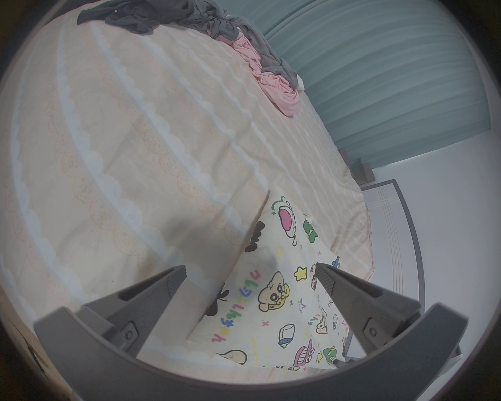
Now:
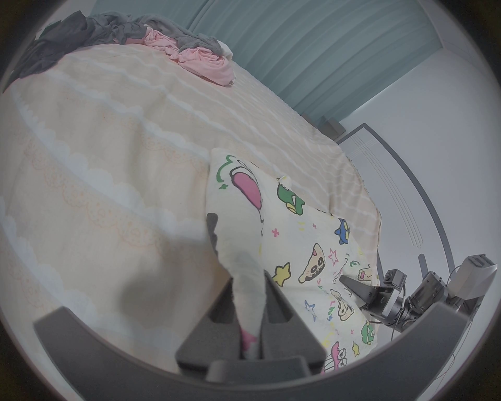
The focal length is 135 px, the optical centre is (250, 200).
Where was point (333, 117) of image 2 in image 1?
[368, 162]
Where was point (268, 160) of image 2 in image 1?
[302, 196]
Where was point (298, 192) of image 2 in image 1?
[315, 227]
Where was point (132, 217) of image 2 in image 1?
[224, 216]
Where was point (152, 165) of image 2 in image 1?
[239, 185]
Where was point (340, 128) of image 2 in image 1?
[370, 176]
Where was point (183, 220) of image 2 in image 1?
[249, 226]
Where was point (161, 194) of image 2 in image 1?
[241, 206]
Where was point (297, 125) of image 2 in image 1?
[333, 163]
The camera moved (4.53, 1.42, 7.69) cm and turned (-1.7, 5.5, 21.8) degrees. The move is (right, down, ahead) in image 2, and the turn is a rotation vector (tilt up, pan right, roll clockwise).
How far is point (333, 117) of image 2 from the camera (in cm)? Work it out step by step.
Match in image 1: (368, 162)
Lens distortion: too large to triangulate
Depth ≈ 125.0 cm
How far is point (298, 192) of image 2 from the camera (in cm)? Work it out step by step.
Match in image 1: (315, 227)
Lens distortion: small
Without the rotation = (315, 227) rotated by (1.7, -5.5, -21.8) degrees = (304, 199)
Shift in y = 199 - 192 = 7 px, too small to triangulate
Depth ≈ 23.7 cm
